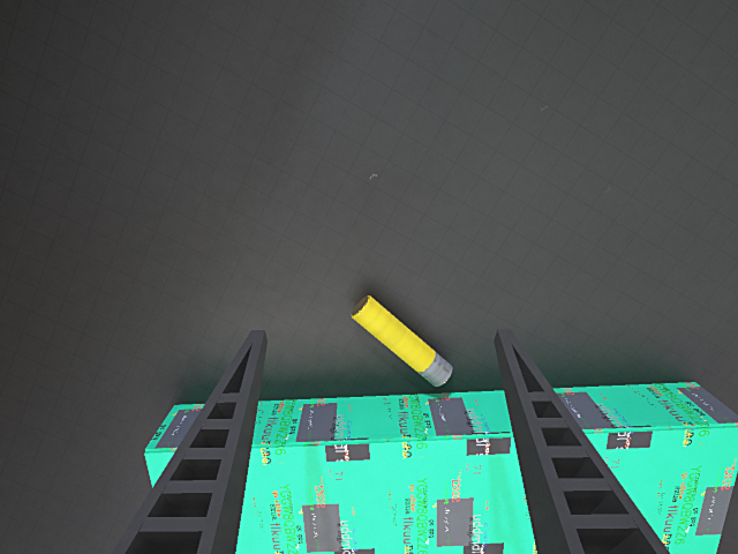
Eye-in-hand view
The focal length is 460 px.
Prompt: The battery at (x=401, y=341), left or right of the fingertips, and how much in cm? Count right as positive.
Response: +0.9

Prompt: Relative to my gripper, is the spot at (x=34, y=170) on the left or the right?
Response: left

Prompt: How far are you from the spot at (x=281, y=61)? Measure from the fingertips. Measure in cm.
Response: 9.6

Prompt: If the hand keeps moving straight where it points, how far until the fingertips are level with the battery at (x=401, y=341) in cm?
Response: 3.3

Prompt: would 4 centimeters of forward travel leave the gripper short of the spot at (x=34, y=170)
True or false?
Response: True.

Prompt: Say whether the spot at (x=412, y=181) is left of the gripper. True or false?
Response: False.

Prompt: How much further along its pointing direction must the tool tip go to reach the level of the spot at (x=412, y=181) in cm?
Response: 6.7

